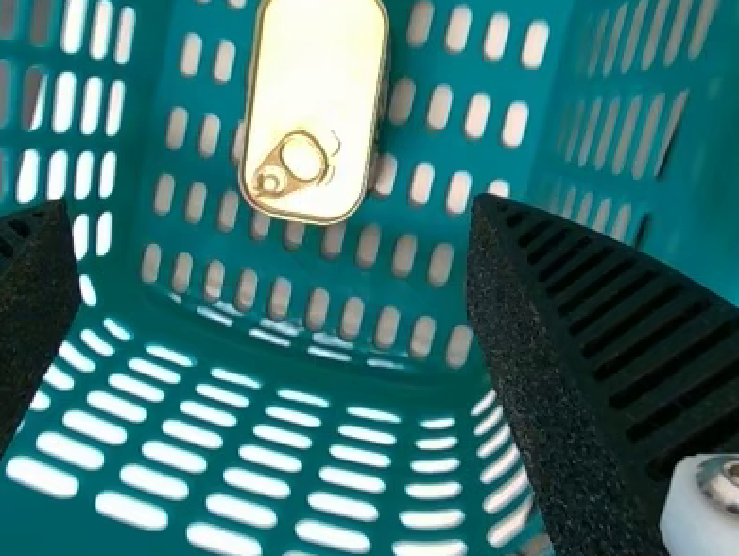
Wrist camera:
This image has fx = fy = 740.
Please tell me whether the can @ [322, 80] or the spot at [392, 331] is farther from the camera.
The spot at [392, 331].
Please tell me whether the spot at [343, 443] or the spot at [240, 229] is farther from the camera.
The spot at [240, 229].
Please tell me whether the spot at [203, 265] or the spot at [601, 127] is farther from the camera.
The spot at [203, 265].
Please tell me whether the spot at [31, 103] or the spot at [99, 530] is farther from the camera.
The spot at [31, 103].
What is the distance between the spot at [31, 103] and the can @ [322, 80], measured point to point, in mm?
121 mm.
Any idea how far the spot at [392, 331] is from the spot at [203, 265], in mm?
104 mm.
